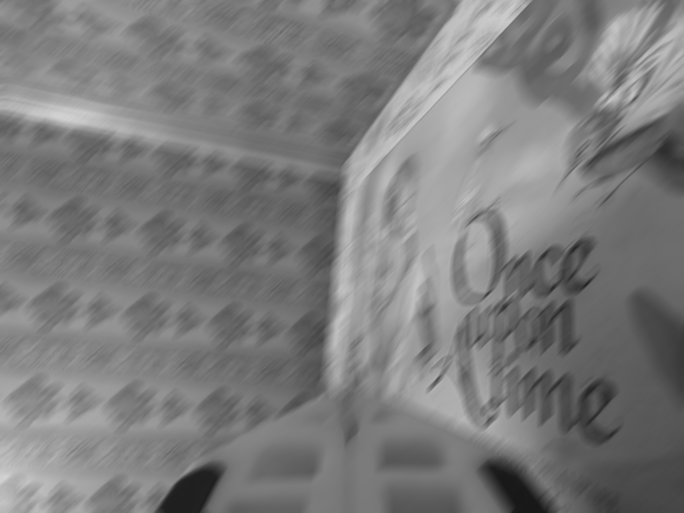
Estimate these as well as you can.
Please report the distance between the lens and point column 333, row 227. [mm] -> 788
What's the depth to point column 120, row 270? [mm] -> 683
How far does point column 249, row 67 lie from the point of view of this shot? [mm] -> 560
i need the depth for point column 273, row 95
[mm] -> 620
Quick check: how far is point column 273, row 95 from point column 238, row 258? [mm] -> 281
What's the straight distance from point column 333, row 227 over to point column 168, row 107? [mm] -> 346
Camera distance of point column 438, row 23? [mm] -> 442
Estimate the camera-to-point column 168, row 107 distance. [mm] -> 680
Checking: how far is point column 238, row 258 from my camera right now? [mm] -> 735
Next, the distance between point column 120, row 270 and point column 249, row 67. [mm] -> 387
